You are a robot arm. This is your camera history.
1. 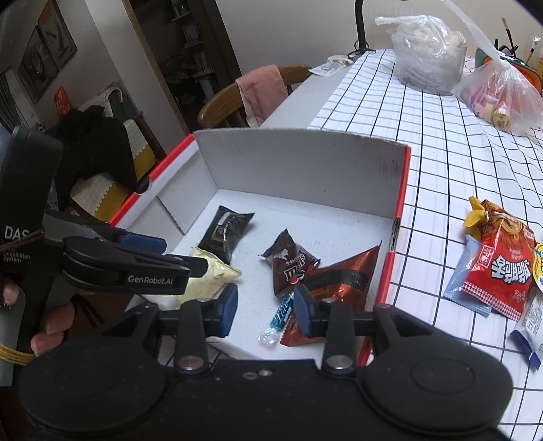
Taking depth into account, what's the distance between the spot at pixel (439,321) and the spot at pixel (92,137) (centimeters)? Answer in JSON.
{"value_cm": 176.3}
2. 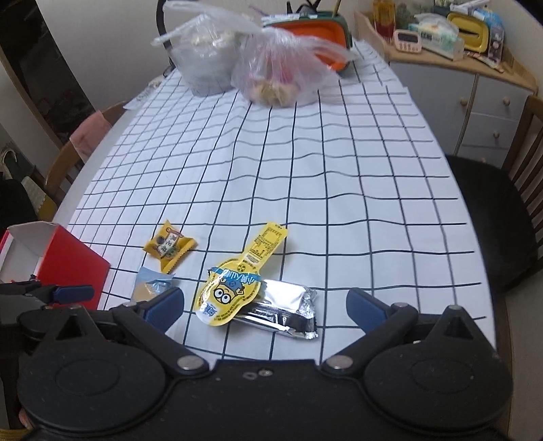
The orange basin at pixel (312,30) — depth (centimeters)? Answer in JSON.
{"value_cm": 37.3}
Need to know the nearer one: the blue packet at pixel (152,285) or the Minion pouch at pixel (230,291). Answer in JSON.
{"value": "Minion pouch"}
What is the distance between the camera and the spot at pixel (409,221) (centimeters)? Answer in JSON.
{"value_cm": 25.6}
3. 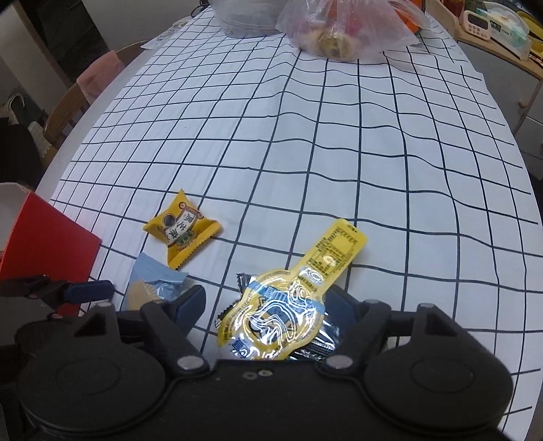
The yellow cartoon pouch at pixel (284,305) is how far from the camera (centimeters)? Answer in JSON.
{"value_cm": 15.0}
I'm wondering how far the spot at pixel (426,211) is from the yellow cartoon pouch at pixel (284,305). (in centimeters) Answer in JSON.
{"value_cm": 14.5}
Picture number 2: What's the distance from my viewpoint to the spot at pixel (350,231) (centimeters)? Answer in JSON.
{"value_cm": 26.6}
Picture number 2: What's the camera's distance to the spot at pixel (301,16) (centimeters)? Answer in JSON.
{"value_cm": 37.7}
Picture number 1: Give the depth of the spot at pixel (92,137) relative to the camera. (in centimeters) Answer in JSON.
{"value_cm": 122.6}
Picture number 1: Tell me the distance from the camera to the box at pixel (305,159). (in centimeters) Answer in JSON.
{"value_cm": 27.7}
